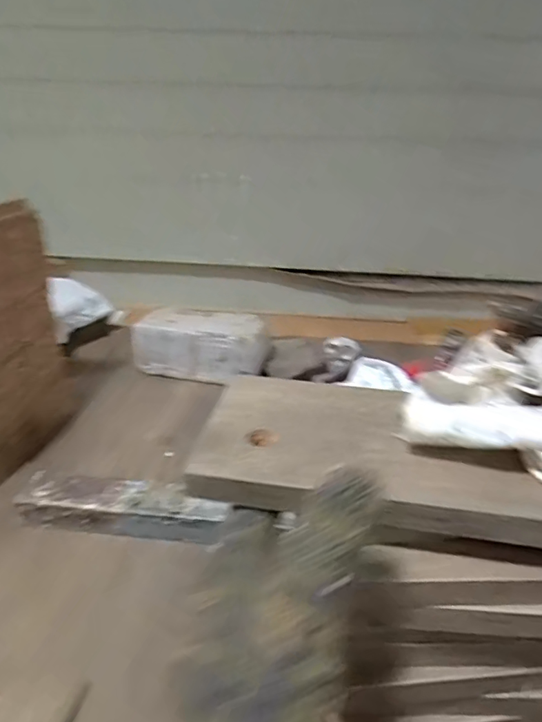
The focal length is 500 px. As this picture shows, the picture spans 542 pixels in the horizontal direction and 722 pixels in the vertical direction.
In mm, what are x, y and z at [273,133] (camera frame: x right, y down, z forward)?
(6, -539, 1179)

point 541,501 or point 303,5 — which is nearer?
point 541,501

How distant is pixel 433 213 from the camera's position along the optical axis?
4.667 ft

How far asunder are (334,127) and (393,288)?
0.401m

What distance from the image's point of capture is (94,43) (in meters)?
1.106

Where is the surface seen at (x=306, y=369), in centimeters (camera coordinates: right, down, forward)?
(6.4, 1.6, 90.2)

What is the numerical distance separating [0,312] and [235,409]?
1.533ft

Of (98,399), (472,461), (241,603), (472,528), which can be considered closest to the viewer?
(241,603)

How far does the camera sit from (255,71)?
1044 millimetres

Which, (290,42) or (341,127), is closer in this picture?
(290,42)

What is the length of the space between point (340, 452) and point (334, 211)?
1.318m

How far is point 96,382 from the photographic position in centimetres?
86.9

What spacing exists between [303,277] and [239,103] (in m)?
0.422

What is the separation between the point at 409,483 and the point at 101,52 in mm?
1255

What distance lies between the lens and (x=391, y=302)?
50.09 inches

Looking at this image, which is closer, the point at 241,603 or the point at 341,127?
the point at 241,603

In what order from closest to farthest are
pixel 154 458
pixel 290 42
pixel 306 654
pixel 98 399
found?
pixel 306 654
pixel 154 458
pixel 98 399
pixel 290 42

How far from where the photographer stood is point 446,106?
1.015 m

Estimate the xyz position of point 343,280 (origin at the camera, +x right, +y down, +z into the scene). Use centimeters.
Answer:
(18.0, -20.1, 123.6)

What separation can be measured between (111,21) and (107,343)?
2.270ft

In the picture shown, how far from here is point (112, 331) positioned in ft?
3.544

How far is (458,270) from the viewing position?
1.611 metres

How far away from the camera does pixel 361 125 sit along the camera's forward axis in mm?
1135
